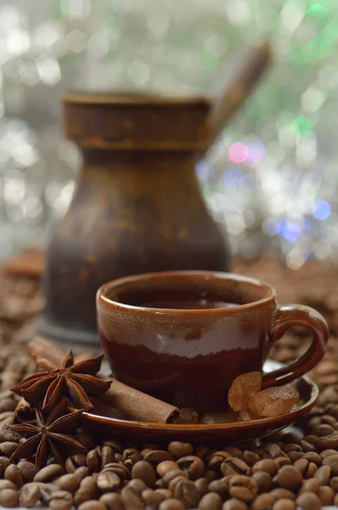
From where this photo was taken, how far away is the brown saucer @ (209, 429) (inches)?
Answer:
About 17.0in from the camera.
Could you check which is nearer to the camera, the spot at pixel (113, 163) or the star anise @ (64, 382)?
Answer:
The star anise @ (64, 382) is closer to the camera.
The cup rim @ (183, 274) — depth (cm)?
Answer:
Depth: 50.3cm.
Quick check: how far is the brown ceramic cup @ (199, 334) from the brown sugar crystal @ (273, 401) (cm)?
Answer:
Estimated: 3.9cm.
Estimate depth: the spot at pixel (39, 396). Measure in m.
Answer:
0.466m, roughly.
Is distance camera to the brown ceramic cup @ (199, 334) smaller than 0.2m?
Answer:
no
